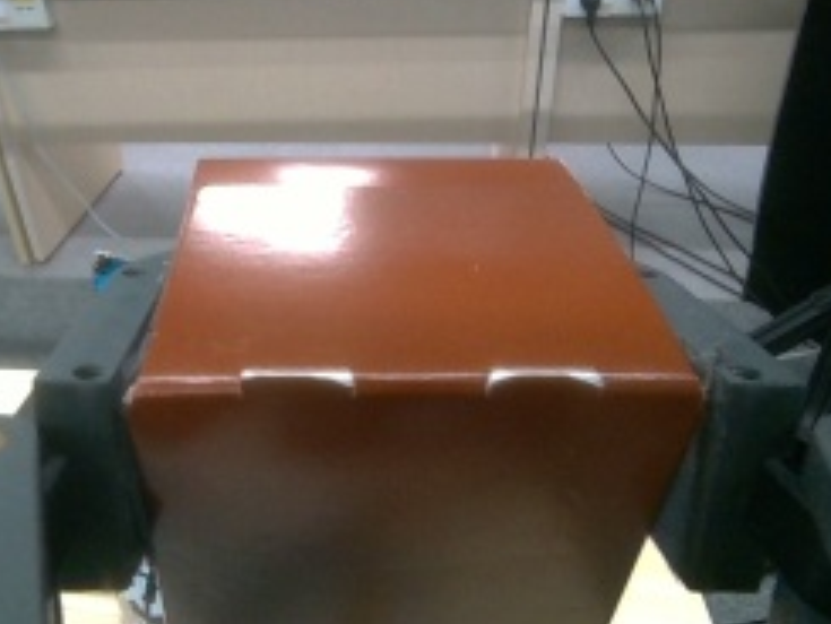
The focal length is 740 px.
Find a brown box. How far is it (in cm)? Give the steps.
Pixel: (415, 398)
Endpoints: (130, 408), (697, 408)
Size in the image = 697 - 130 = 567 px
True size ≈ 5.4 cm
Depth = focal length · true size / size in the image = 740 · 5.4 / 567 = 7.0 cm
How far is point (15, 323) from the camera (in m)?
1.610
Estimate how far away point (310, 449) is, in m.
0.072
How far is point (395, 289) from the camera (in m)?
0.080
